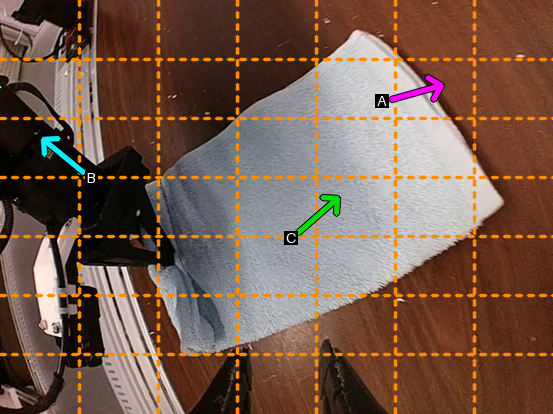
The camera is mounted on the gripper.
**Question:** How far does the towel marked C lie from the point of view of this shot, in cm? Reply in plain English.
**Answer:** Maybe 19.1 centimeters.

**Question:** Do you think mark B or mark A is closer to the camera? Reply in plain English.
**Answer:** Mark B is closer to the camera.

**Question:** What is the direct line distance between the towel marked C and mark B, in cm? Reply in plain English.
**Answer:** roughly 19.2 centimeters

